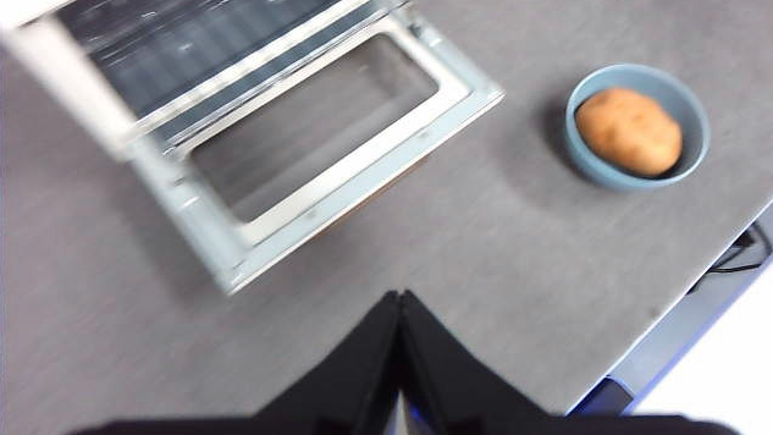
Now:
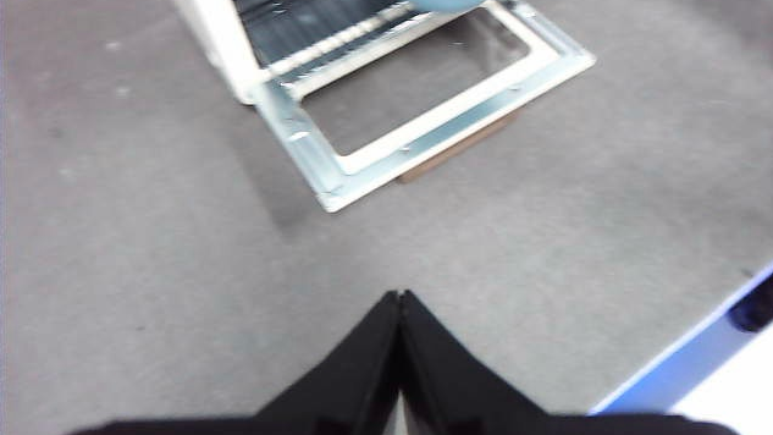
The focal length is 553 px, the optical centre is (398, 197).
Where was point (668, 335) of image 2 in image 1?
[580, 385]
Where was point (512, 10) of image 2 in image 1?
[417, 36]
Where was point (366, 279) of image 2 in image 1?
[280, 353]
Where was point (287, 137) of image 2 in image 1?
[177, 205]
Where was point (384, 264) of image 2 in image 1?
[297, 334]
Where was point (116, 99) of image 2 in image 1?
out of view
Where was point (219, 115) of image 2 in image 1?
[97, 167]
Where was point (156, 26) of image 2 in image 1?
[11, 55]
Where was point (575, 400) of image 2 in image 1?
out of view
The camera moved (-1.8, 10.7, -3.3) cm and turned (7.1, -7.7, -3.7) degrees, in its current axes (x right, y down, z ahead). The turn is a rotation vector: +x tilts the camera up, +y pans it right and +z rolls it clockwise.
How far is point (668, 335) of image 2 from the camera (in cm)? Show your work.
In image 1: (580, 385)
Lens distortion: small
Corrected for the turn = (580, 385) rotated by (-7.1, 7.7, 3.7) degrees = (663, 494)
Shift in y = 494 − 335 = 159 px
Pixels from centre = 494 − 197 = 297 px
Depth = (focal length × move down − pixels from centre × move ahead) / shift = (553 × 10.7 − 297 × (-3.3)) / 159 = (5917.1 − (-980.1)) / 159 = 6897.2 / 159 = 43.4 cm
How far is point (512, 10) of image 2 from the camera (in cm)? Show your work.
In image 1: (417, 36)
Lens distortion: small
Corrected for the turn = (417, 36) rotated by (-7.1, 7.7, 3.7) degrees = (499, 110)
Shift in y = 110 − 10 = 100 px
Pixels from centre = 110 − 197 = -87 px
Depth = (focal length × move down − pixels from centre × move ahead) / shift = (553 × 10.7 − (-87) × (-3.3)) / 100 = (5917.1 − 287.1) / 100 = 5630 / 100 = 56.3 cm
